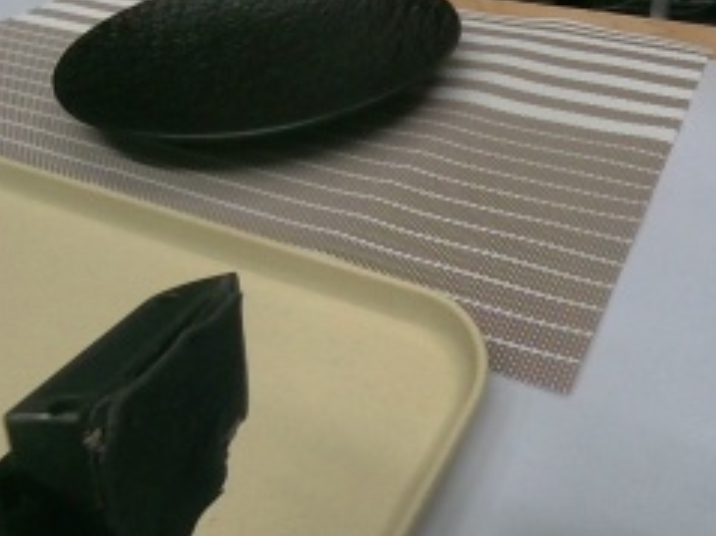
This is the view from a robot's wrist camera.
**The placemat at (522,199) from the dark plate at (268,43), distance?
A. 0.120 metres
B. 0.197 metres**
B.

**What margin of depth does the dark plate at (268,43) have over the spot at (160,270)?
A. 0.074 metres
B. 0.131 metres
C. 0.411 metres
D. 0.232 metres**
B.

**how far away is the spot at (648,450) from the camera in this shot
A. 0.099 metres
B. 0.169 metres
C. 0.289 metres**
B.

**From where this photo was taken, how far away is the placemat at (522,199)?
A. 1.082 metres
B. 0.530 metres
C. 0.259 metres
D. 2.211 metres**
C.

